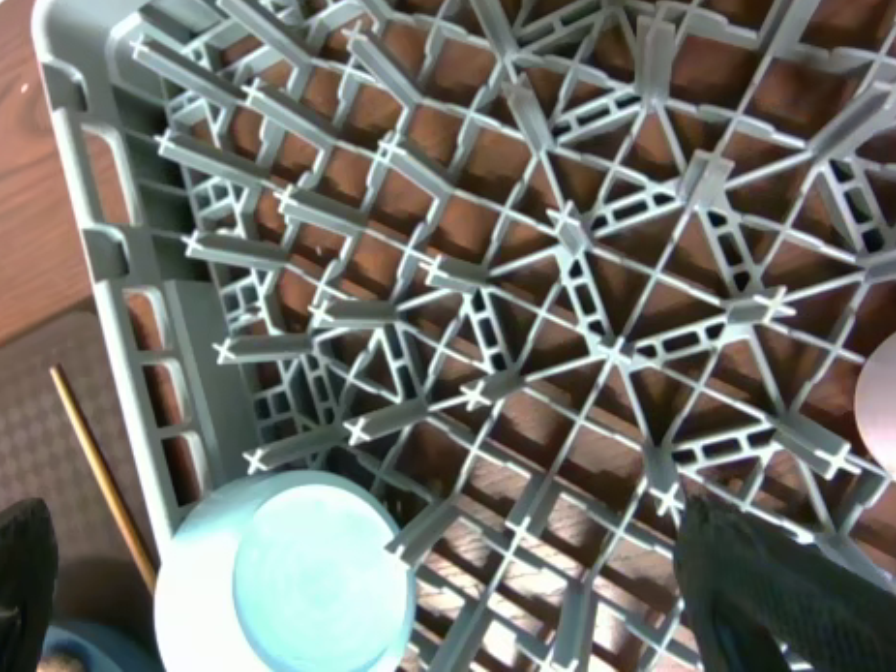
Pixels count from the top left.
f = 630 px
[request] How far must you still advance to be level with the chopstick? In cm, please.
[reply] Approx. 27.1 cm.
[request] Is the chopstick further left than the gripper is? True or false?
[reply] True.
